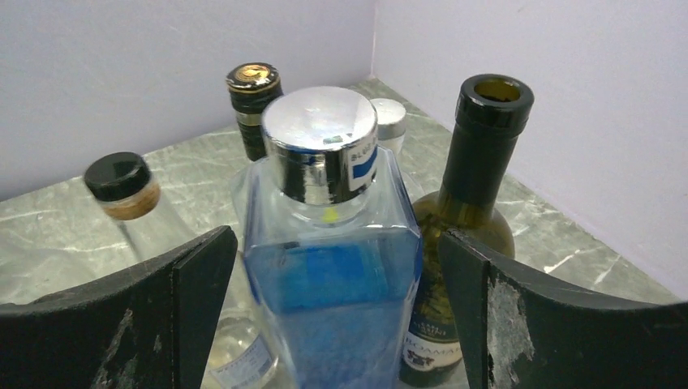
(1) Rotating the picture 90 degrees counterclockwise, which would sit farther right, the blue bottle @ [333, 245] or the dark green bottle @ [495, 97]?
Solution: the blue bottle
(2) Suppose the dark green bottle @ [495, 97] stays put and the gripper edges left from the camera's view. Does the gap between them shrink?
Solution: no
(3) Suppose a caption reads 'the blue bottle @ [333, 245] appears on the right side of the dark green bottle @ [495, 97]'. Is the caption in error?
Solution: yes
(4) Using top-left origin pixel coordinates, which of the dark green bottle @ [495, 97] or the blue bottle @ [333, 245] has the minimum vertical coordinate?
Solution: the dark green bottle
